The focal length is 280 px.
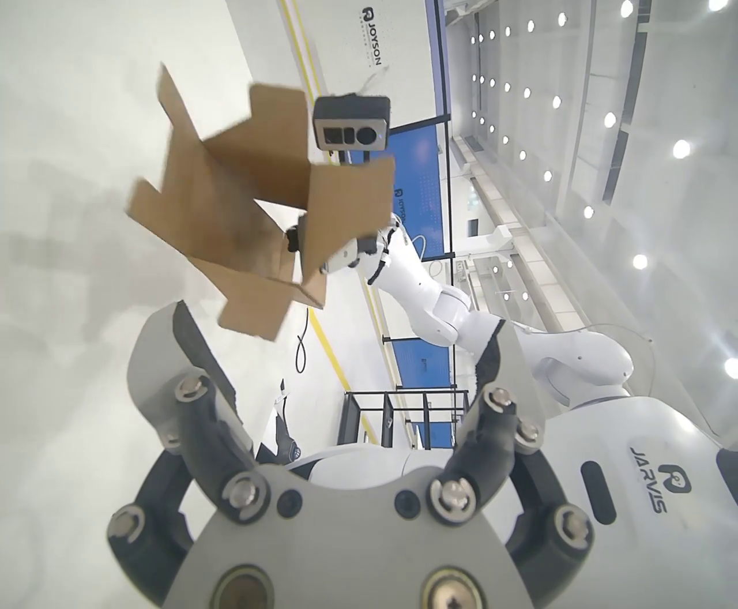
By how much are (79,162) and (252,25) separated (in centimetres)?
216.7

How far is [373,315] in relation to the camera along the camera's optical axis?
403.1 cm

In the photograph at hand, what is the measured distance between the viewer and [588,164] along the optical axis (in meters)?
3.94

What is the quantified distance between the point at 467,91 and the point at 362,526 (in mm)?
7635

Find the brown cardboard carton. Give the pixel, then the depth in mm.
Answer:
[230,230], 211 mm

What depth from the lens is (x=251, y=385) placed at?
419 mm

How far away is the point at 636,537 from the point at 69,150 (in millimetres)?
633

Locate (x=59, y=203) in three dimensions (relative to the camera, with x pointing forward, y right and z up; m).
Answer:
(0.192, -0.223, 0.081)

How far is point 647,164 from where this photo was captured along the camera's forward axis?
10.201ft

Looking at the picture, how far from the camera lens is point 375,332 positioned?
157.05 inches

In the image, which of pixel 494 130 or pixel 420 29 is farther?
pixel 494 130

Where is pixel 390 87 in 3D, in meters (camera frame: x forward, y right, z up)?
(2.398, 0.336, 1.990)

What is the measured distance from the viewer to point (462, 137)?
6.31 meters

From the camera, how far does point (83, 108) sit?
20.7 cm

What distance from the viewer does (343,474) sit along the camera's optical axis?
1.654 feet

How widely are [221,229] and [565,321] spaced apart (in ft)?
18.48

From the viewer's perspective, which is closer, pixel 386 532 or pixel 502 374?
pixel 386 532

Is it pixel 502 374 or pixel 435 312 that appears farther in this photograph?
pixel 435 312
